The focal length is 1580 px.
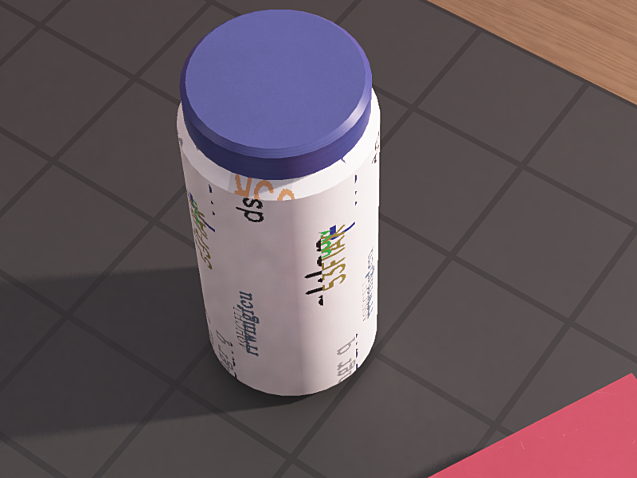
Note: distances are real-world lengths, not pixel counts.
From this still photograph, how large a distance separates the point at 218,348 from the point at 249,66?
0.14m

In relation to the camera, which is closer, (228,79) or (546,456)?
(228,79)

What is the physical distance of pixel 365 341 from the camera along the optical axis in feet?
1.90

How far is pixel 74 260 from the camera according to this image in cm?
62.6

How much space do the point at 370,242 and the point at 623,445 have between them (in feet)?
0.36

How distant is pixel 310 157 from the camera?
46.9cm

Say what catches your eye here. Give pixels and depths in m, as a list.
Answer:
- jar (283, 197): 0.480 m

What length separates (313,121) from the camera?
47.1 centimetres

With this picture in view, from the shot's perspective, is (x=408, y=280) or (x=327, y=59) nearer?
(x=327, y=59)

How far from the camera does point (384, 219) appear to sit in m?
0.63

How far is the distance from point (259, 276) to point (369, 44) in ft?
0.65

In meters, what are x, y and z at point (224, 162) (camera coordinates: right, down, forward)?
(-0.028, -0.023, 0.475)

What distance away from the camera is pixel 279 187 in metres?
0.48

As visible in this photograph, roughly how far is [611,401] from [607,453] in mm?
20

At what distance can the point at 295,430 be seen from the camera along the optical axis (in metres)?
0.58

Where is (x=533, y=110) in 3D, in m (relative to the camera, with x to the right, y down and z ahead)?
(0.090, -0.054, 0.663)

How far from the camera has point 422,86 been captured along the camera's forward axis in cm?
67.2
